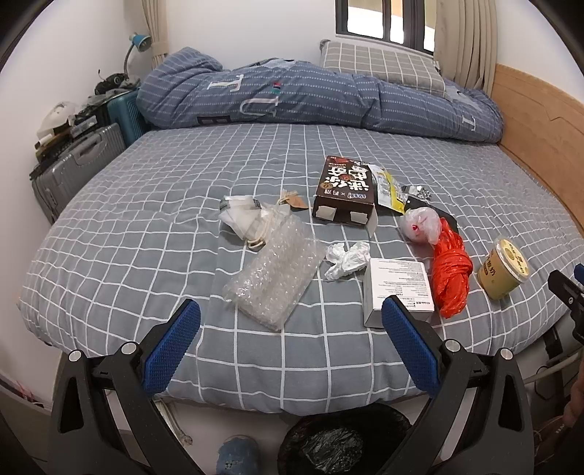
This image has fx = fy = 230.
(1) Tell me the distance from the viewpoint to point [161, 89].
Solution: It's about 70 cm away.
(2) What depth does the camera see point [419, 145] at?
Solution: Depth: 70 cm.
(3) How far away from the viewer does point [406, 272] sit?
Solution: 23 cm or so.
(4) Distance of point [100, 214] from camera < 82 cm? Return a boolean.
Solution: True
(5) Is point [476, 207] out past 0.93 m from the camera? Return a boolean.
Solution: False
